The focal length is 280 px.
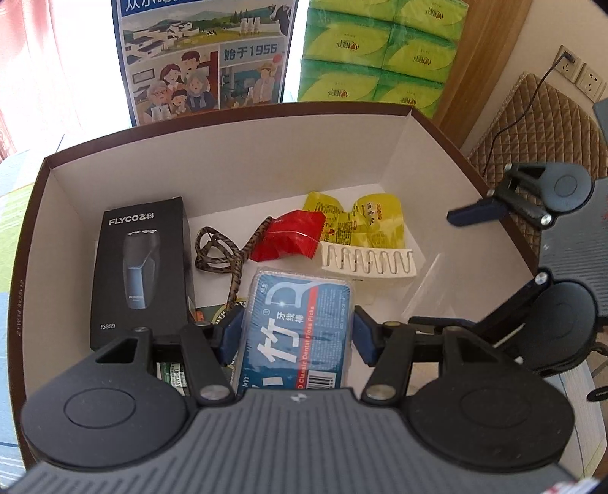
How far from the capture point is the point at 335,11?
0.29 meters

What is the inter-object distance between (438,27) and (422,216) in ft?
1.06

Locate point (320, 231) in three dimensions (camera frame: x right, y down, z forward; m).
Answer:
(0.017, -0.013, 0.234)

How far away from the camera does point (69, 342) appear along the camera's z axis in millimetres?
141

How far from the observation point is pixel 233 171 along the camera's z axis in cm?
24.1

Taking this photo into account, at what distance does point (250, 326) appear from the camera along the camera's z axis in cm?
12.0

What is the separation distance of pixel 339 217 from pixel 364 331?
17.9 cm

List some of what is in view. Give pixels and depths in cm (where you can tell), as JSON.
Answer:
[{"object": "brown-rimmed box", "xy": [228, 114], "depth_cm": 19.5}, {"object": "black shaver box", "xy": [141, 266], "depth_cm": 19.0}, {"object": "patterned strap", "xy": [224, 255]}, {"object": "dental floss pick box", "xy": [294, 322], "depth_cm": 12.0}, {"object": "blue milk carton", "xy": [205, 57], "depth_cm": 25.9}]

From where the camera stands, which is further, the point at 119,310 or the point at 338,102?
the point at 338,102

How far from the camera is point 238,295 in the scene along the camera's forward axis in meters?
0.24

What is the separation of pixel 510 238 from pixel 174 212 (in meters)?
0.27

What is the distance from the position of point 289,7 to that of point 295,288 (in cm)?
33.6

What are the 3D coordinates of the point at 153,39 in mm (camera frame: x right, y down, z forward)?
(-149, -212, 205)

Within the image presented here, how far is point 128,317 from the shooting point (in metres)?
0.17

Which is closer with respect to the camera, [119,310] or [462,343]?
[462,343]

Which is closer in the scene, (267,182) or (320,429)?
(320,429)

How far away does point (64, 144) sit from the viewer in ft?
1.02

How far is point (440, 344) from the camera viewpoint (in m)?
0.08
